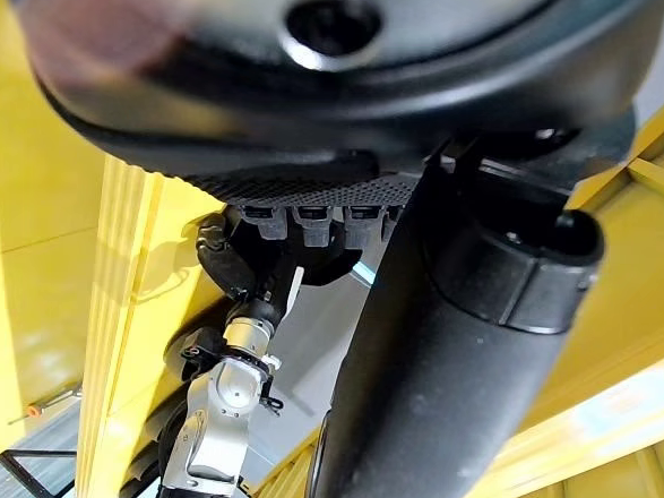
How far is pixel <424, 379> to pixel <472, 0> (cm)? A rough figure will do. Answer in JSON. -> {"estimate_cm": 6}
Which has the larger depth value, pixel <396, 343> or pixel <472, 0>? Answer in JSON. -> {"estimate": "pixel <396, 343>"}
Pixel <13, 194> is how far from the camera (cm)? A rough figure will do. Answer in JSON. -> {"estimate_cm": 62}
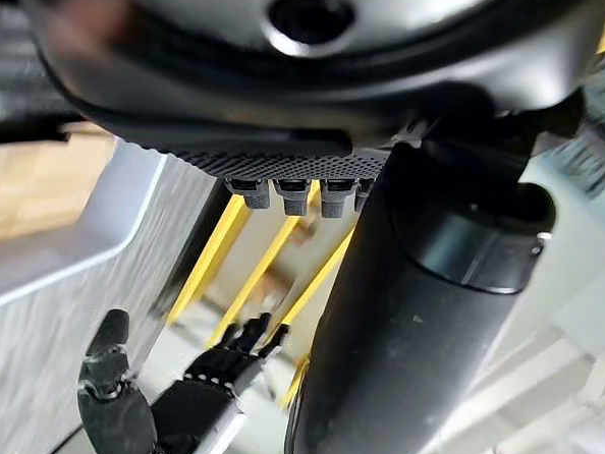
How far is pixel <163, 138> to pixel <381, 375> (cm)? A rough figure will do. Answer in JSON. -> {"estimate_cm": 7}
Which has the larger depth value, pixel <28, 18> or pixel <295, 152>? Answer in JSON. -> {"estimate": "pixel <295, 152>"}
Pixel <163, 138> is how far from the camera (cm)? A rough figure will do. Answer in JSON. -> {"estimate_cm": 7}
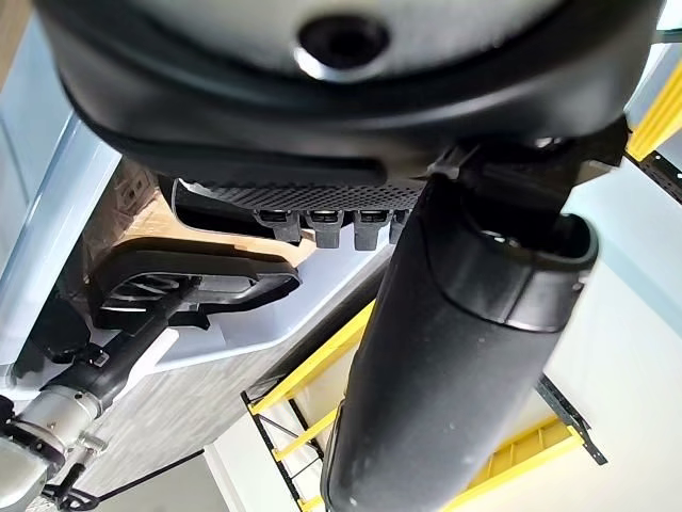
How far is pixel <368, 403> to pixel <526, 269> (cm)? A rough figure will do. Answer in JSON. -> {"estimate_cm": 5}
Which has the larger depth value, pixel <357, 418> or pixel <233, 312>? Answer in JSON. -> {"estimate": "pixel <233, 312>"}
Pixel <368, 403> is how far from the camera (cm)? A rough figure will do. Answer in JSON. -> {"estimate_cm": 8}
